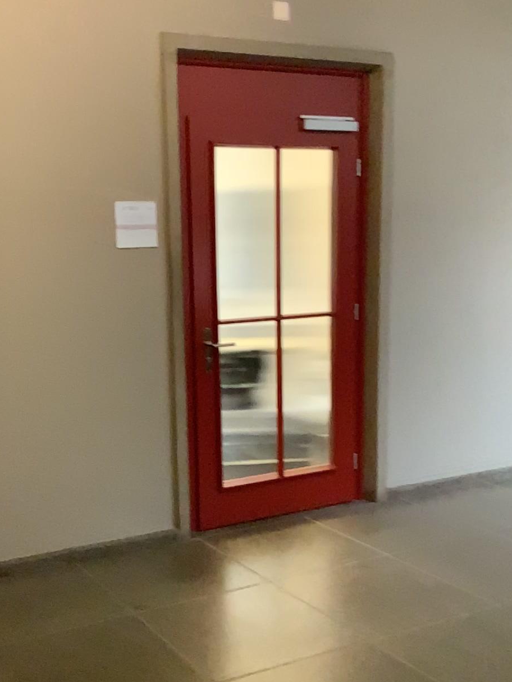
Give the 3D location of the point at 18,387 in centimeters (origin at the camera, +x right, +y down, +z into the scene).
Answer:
(-108, 21, 402)

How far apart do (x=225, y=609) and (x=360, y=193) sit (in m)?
2.46

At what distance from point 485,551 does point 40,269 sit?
8.24 ft

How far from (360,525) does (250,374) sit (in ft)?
3.27

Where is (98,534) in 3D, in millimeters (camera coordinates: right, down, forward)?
(-771, 949, 4295)

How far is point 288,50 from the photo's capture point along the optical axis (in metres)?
4.62

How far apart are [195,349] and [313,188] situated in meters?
1.12

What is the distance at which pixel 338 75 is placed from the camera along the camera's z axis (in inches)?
191

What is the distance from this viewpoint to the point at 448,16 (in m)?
5.09

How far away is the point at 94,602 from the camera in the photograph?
3715mm

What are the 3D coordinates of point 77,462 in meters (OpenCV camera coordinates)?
(-0.85, 0.58, 4.20)

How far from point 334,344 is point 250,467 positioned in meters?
0.82

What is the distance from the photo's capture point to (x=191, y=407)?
4.50 m

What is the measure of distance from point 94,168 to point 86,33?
23.0 inches

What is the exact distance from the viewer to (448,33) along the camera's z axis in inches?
201

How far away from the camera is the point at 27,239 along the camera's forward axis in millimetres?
3993

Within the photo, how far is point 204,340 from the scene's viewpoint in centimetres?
451

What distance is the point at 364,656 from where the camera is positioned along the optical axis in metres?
3.22
